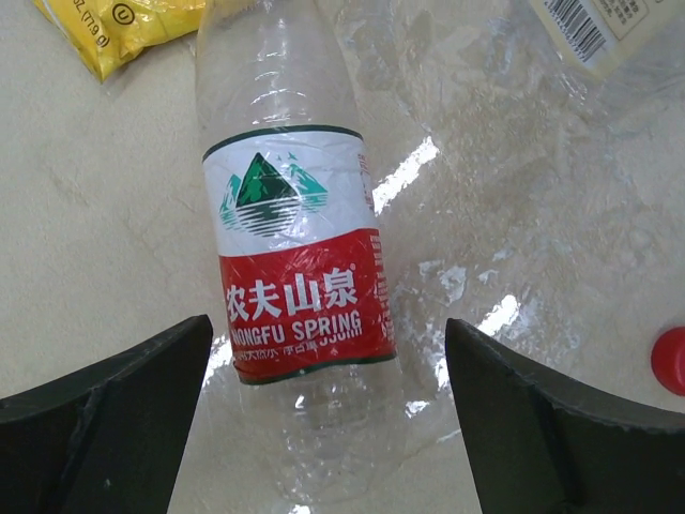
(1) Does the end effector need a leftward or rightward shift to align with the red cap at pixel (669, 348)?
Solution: right
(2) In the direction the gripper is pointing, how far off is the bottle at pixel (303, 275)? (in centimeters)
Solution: 0.6 centimeters
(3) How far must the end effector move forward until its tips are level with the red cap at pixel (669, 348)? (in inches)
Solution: 0.6 inches
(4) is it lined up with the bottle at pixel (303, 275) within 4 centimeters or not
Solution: yes
